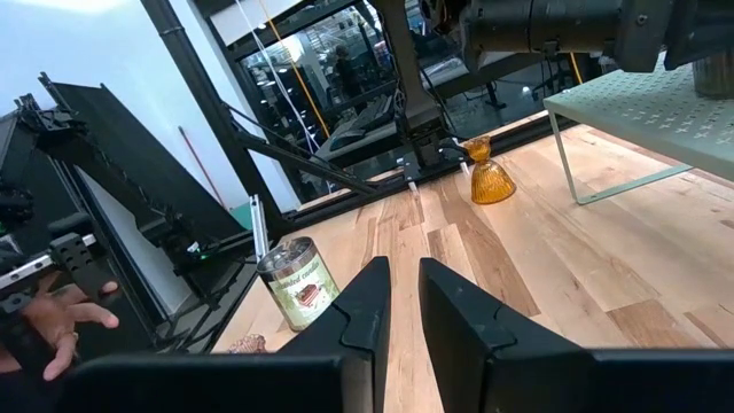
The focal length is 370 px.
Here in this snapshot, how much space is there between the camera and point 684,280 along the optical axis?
11.75 inches

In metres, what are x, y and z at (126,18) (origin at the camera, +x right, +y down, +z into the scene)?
(-1.968, -1.509, 2.931)

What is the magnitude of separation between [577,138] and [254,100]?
3569 millimetres

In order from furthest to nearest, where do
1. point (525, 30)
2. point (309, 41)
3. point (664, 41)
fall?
point (309, 41), point (525, 30), point (664, 41)

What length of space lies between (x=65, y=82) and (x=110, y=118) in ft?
1.243

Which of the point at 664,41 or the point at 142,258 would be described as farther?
the point at 142,258

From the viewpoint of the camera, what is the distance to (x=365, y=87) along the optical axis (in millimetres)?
3681

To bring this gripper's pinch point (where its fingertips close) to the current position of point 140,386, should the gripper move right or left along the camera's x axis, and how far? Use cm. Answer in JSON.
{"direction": "left", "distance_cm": 3.3}

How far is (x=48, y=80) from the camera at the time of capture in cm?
237.6

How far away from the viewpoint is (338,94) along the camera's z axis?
371.8 cm

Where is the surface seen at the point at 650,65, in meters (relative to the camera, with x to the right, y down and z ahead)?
(0.157, -0.081, 0.210)

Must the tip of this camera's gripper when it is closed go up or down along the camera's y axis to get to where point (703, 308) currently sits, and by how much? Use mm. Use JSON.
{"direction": "down", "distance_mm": 54}

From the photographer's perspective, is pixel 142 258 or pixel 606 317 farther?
pixel 142 258

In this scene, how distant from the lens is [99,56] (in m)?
2.798

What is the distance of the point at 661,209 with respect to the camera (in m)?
0.388

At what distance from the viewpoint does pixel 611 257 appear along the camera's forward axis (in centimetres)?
35.4

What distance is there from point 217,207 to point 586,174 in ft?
10.706

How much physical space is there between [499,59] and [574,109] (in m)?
0.819

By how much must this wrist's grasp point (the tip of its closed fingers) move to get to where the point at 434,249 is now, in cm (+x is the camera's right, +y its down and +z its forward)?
(7.1, 3.7, 39.5)

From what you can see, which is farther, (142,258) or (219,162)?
(219,162)

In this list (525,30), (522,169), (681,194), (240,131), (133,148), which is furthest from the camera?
(133,148)

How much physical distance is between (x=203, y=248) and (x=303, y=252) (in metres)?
0.572

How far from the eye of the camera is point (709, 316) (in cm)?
26.4

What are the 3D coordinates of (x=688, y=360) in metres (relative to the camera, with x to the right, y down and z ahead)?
(0.030, 0.014, 0.035)

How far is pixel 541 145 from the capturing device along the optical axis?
68.6cm

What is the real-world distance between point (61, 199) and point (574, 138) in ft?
9.236

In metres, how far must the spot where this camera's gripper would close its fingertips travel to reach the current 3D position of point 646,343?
0.253
